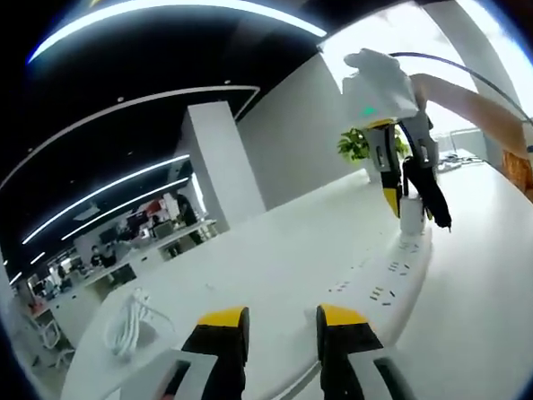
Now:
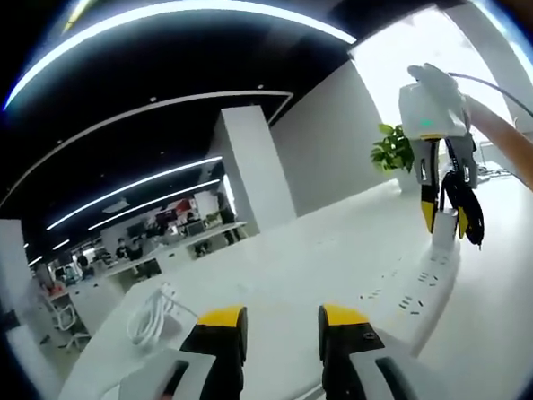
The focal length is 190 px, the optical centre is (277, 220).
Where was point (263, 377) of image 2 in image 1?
hidden
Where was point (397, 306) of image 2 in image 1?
[367, 298]
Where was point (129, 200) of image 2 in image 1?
[100, 205]
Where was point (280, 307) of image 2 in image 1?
[250, 304]
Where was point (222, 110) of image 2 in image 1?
[189, 107]
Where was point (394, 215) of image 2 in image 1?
[362, 205]
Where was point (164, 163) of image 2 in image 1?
[133, 164]
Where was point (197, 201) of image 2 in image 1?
[167, 201]
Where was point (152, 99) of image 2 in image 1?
[120, 99]
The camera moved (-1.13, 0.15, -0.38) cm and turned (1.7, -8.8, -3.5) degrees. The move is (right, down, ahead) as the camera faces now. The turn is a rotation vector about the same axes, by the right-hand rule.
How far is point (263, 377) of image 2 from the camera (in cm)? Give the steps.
In image 1: hidden, so can't triangulate
Depth: about 13.5 cm
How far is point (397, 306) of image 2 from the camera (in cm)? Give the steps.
In image 1: (367, 298)
Lens distortion: too large to triangulate
Depth: about 13.6 cm
